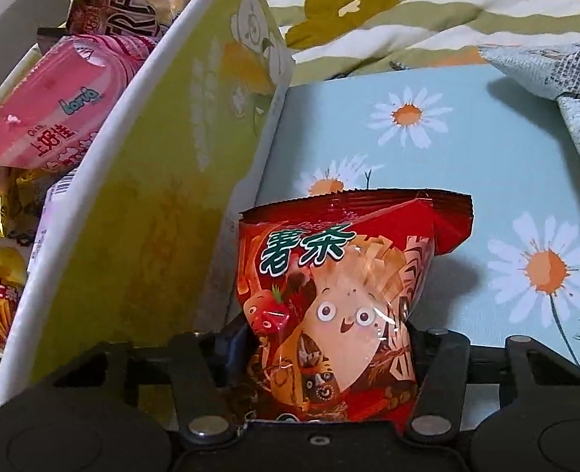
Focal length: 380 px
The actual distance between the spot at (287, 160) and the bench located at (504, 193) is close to 135 millimetres.
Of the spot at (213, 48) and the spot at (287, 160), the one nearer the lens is the spot at (213, 48).
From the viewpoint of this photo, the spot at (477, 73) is 216 millimetres away.
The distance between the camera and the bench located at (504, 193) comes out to 173 millimetres.
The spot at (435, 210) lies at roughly 118 millimetres from the camera.
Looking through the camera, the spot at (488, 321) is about 149 millimetres away.
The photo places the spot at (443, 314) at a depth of 159 millimetres.
